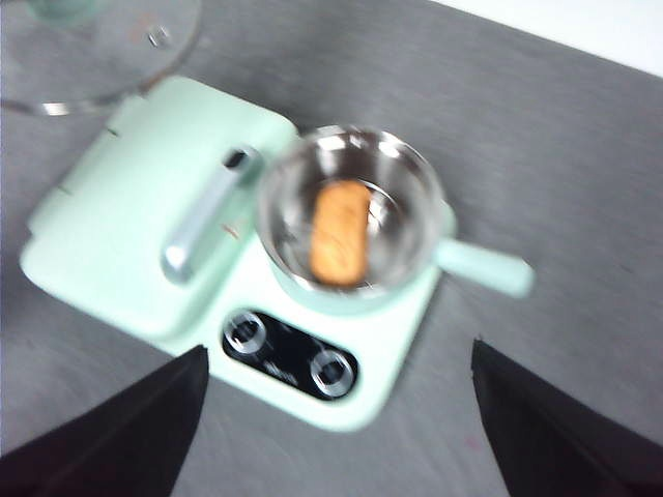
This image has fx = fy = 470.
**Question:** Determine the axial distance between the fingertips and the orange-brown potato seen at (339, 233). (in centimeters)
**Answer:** 25.2 centimeters

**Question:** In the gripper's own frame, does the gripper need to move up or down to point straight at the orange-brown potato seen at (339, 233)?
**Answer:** Down

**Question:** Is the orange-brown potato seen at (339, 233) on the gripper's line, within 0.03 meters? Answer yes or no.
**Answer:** No

